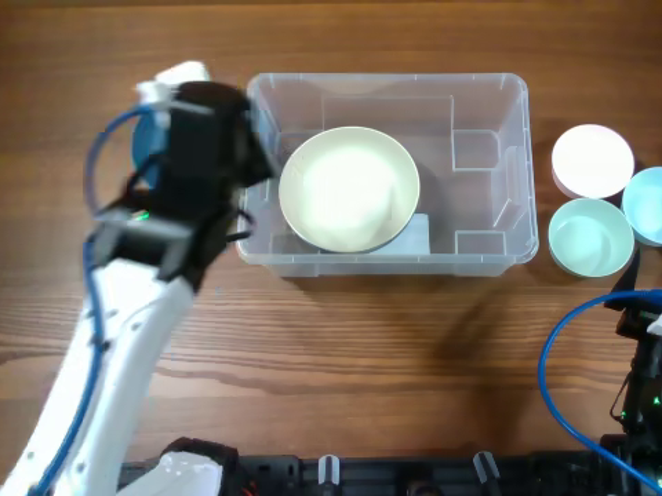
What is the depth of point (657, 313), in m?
0.68
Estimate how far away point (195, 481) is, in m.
0.62
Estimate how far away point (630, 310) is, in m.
0.69
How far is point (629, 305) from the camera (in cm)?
69.2
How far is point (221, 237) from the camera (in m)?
0.49
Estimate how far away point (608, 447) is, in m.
0.71
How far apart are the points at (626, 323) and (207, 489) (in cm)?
48.2
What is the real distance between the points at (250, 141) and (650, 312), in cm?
45.8
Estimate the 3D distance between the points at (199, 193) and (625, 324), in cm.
47.9
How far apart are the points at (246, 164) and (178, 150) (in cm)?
14.0
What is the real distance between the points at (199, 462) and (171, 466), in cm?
3.4
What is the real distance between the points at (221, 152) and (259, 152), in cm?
11.6
